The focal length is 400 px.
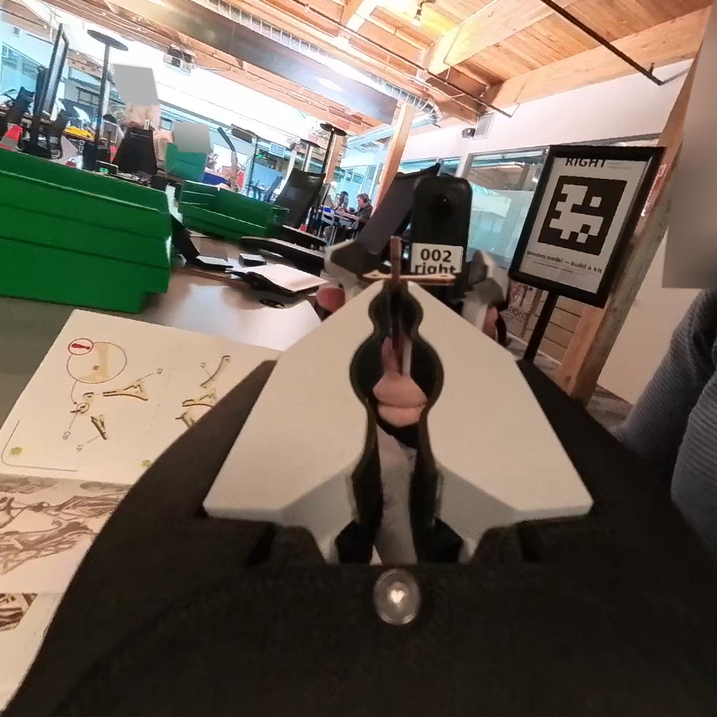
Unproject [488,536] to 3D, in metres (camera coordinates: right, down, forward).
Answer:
(0.020, 0.026, 0.061)

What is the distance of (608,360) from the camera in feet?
11.090

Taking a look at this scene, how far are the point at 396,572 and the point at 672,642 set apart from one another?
1.34 inches

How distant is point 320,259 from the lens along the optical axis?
0.942m

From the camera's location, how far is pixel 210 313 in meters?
0.463

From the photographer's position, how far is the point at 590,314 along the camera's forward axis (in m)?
2.363

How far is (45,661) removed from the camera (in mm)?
56

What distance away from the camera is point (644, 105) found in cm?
337.5

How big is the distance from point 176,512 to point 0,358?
28.8 cm

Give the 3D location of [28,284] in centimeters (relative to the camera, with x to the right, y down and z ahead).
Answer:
(-27.1, -6.6, 36.3)

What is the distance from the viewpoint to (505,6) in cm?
364.4

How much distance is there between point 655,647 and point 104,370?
242 mm

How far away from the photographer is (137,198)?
1.700 ft

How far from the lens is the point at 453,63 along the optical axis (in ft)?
14.984

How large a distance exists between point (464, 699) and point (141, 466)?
8.13 inches

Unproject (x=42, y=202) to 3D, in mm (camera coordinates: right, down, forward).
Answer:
(-244, -126, 333)

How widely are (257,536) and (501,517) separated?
3.8cm
